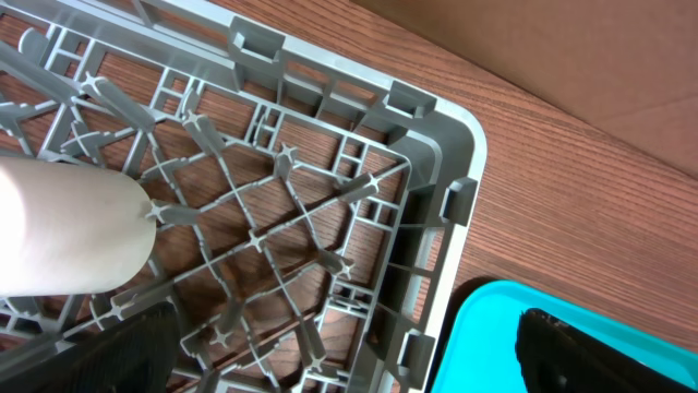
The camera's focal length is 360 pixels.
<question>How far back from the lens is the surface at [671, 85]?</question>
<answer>0.274 meters</answer>
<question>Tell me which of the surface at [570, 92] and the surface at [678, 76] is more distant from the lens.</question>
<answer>the surface at [570, 92]</answer>
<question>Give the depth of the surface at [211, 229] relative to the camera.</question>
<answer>0.271 meters</answer>
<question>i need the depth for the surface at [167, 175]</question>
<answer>0.247 meters</answer>
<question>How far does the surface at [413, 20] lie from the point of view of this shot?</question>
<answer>0.315 meters</answer>
